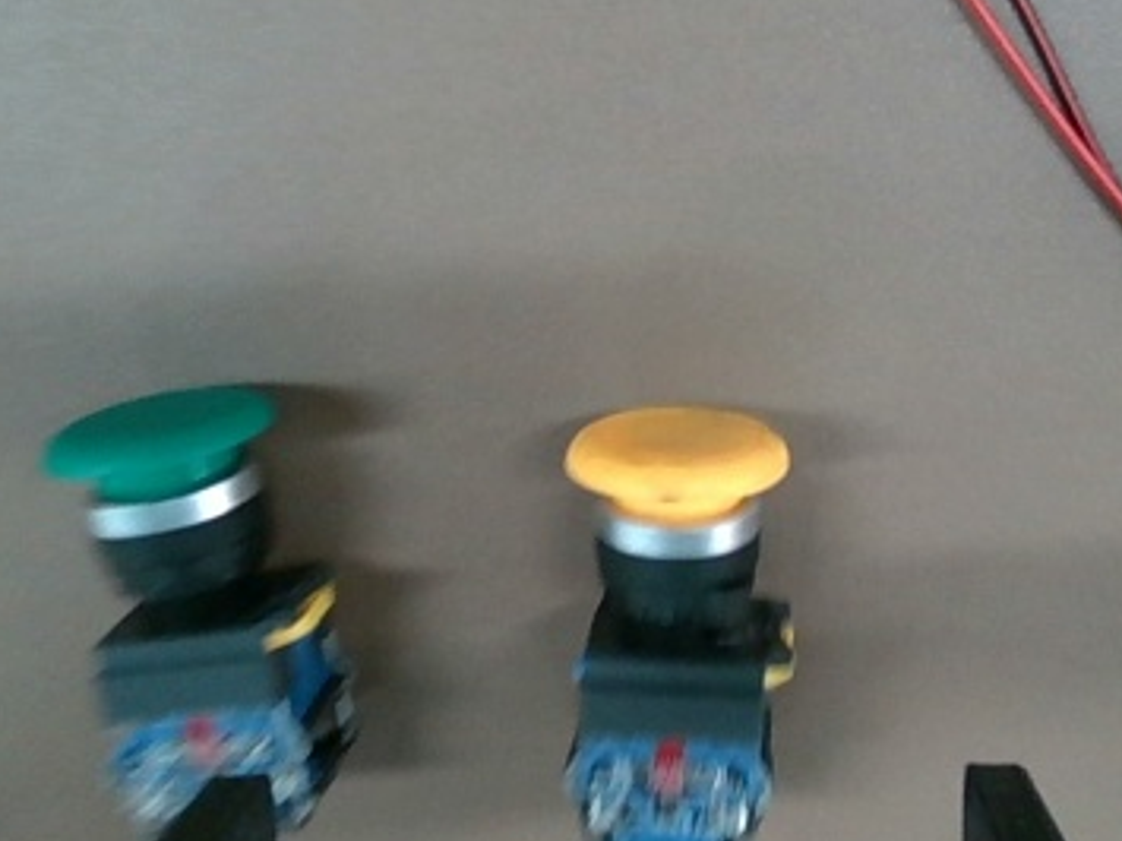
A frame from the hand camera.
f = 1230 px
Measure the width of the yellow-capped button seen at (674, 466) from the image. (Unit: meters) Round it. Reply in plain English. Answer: A gripper closing on the yellow-capped button seen at (674, 466) needs an opening of about 0.04 m.
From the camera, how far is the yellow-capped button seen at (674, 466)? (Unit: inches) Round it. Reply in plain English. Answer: The z-distance from the camera to the yellow-capped button seen at (674, 466) is 8 in.
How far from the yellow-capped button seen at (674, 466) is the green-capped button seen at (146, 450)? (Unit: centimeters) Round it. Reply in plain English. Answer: The Euclidean distance from the green-capped button seen at (146, 450) to the yellow-capped button seen at (674, 466) measures 9 cm.
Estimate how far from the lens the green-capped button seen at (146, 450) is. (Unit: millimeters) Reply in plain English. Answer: The green-capped button seen at (146, 450) has a depth from the camera of 207 mm.
